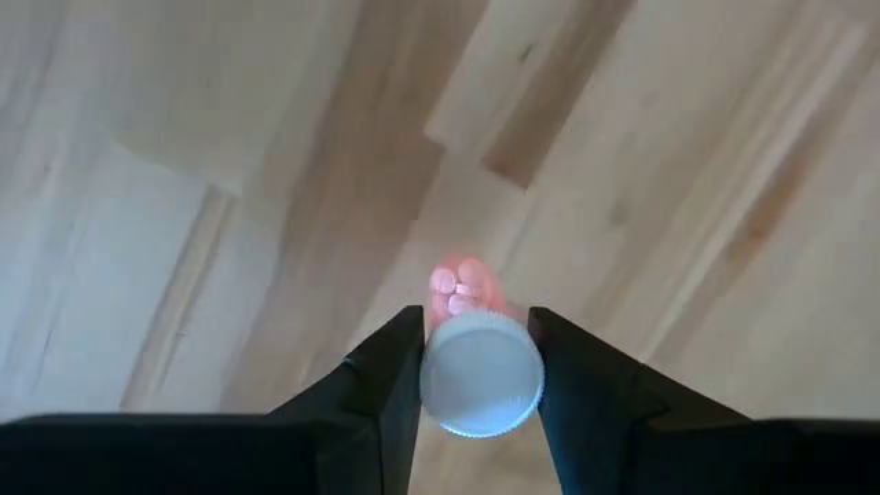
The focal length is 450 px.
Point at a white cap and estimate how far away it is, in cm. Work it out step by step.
Position in the image: (481, 380)
Opposite edges: (481, 310), (481, 436)
Span in pixels = 436 - 310 = 126 px
Real span ~ 2.7 cm
Distance = focal length * real span / span in pixels = 450 * 2.7 / 126 = 9.6 cm
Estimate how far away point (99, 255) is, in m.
0.151
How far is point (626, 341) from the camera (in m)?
0.191
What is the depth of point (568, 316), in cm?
18.4
